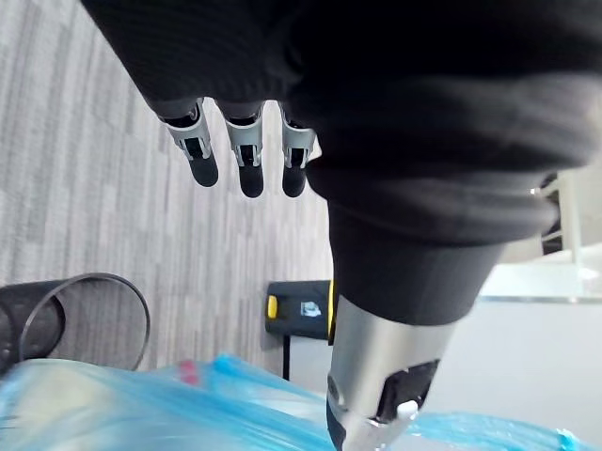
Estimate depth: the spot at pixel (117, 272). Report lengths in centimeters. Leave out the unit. 77.6
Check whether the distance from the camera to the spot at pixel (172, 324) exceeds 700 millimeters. yes
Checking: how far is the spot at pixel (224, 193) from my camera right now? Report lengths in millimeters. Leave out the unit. 1196
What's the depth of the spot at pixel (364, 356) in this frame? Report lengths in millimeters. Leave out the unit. 76
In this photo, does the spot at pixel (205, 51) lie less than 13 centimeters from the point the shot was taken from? yes
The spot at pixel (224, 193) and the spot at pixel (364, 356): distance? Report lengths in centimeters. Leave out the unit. 119.7
